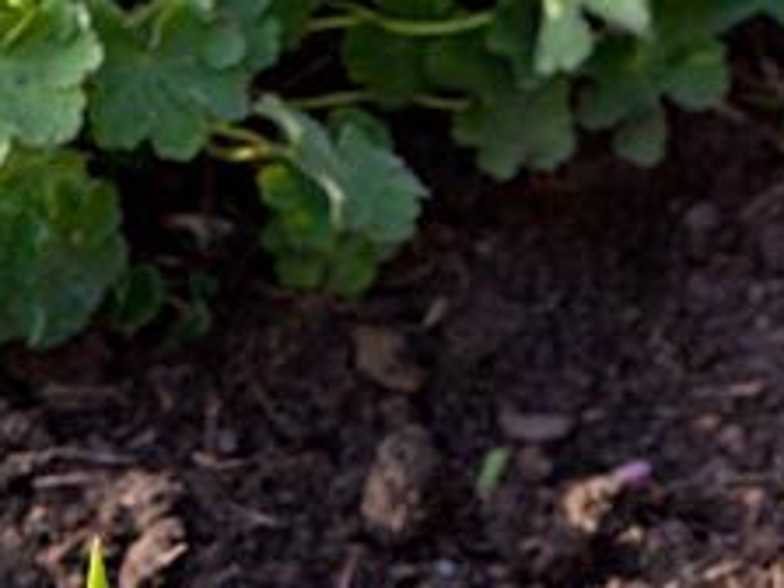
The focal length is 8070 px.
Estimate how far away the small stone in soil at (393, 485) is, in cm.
192.0
